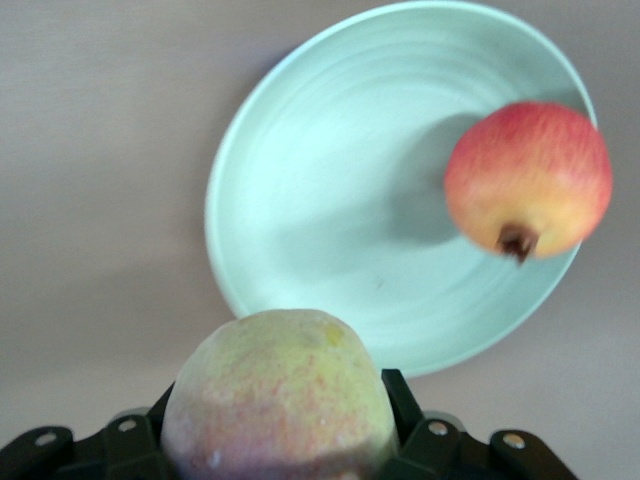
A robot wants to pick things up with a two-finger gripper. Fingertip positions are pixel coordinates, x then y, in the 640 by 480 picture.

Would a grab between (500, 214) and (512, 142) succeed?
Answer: No

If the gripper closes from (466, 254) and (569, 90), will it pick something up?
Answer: Yes

